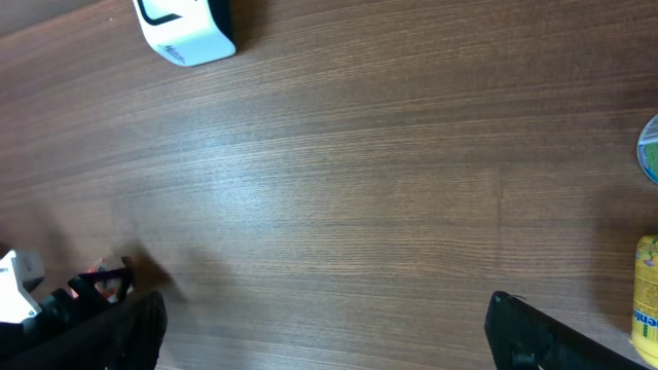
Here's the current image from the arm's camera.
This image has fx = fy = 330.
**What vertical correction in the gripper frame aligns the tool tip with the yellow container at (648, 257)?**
Move 7.8 cm down.

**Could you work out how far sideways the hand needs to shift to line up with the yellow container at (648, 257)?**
Looks like 23.5 cm to the right.

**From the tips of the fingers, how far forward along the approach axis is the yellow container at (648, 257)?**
The yellow container at (648, 257) is 12.8 cm ahead.

